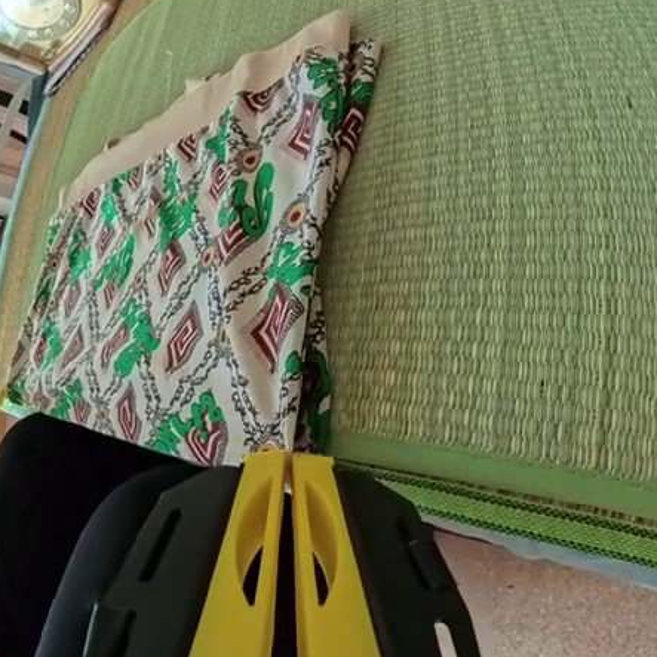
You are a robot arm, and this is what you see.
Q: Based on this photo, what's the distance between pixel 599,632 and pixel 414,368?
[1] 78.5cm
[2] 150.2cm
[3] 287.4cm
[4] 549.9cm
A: [1]
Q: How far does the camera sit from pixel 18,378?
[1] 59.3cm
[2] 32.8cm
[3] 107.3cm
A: [1]
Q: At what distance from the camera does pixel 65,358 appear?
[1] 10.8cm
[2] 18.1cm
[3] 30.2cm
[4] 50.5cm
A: [4]
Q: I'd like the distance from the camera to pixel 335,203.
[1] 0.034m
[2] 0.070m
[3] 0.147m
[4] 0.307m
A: [4]
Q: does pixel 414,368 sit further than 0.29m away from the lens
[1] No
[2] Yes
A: [1]
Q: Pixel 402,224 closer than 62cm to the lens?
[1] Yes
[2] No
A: [1]
